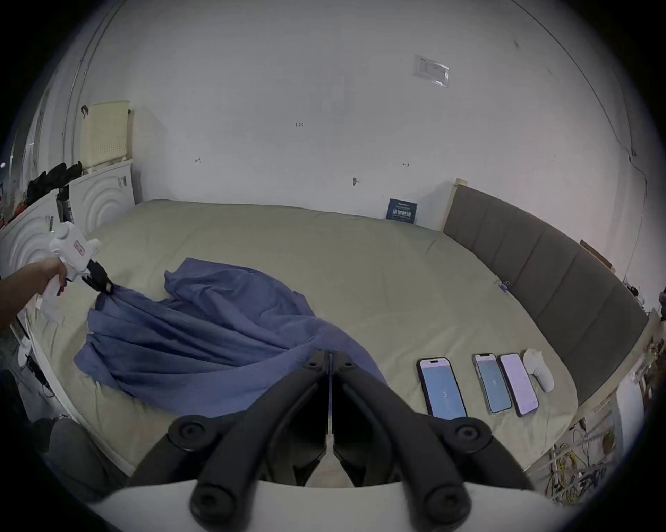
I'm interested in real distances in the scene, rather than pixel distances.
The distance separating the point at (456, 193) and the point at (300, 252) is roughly 0.936 m.
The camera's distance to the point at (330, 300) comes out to 0.426 m.
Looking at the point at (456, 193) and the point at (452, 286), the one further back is the point at (456, 193).
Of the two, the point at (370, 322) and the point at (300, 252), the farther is the point at (300, 252).
